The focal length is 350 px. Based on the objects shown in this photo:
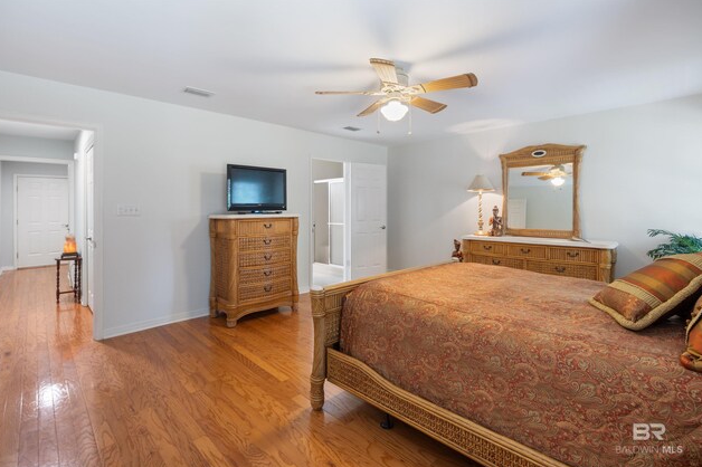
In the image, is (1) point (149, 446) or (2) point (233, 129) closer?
(1) point (149, 446)

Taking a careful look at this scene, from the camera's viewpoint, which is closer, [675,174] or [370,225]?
[675,174]

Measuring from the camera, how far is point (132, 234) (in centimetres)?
345

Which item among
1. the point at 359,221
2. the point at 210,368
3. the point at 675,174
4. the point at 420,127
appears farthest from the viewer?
the point at 359,221

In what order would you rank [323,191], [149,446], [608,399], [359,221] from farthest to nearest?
[323,191], [359,221], [149,446], [608,399]

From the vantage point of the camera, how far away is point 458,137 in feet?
16.6

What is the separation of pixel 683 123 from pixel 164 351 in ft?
17.3

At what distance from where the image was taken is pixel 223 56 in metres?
2.48

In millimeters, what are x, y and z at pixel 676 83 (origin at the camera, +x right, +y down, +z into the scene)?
(2825, -1304, 3016)

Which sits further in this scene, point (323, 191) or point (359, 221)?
point (323, 191)

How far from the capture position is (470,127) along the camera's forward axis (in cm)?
461

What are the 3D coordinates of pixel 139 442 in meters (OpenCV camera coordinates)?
(-1.12, 1.11, 1.82)

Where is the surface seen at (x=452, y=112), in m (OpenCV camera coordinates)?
(1.13, -1.35, 3.87)

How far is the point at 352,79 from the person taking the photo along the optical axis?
2.88m

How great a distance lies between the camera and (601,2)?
1849 millimetres

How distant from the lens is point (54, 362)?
2747 millimetres

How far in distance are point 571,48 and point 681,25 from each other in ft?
1.80

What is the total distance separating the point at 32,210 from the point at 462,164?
819 centimetres

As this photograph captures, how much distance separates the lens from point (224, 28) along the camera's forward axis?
2105 mm

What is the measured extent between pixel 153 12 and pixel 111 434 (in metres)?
2.35

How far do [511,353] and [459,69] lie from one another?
2211 millimetres

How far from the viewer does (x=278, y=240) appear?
3968mm

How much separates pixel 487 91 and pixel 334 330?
8.44ft
